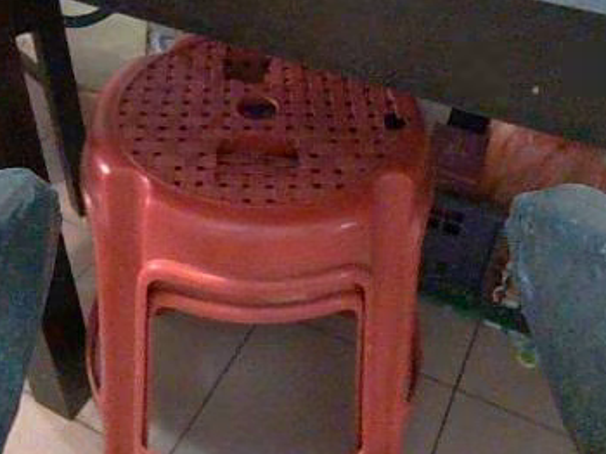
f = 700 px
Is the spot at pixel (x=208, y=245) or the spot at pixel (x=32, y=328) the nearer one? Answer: the spot at pixel (x=32, y=328)
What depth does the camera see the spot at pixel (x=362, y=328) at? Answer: 0.626 metres
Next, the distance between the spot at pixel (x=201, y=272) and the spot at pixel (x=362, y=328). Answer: 0.165 metres
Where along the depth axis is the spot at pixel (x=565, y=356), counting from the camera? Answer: 0.092 metres
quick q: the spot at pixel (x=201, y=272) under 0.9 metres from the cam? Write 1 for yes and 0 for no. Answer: 1
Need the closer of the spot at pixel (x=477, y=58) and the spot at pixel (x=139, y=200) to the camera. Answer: the spot at pixel (x=477, y=58)
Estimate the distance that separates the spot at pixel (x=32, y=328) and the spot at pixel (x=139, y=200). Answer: 0.452 metres
